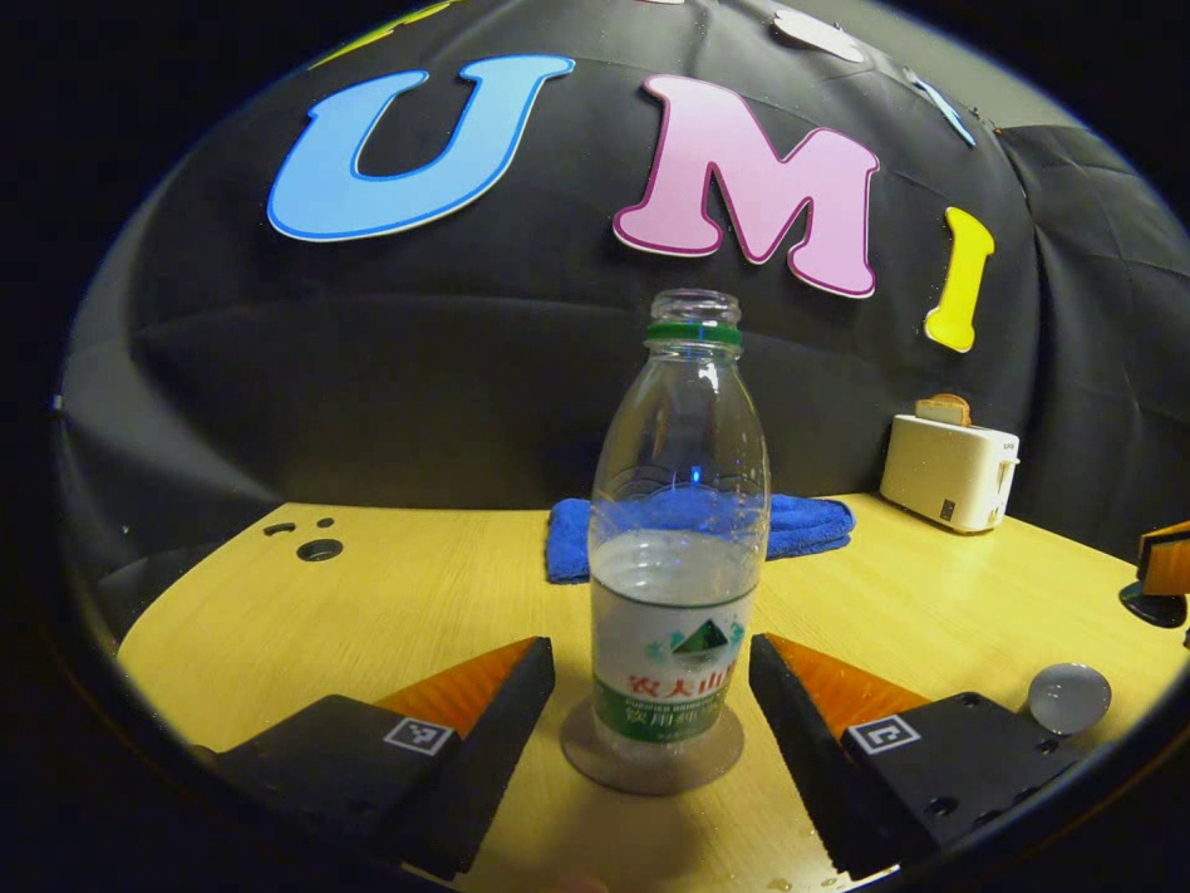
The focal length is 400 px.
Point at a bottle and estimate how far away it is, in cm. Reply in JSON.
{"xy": [682, 472], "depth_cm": 11.6}
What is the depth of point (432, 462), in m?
0.413
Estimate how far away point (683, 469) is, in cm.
11.6
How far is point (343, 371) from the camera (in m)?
0.334
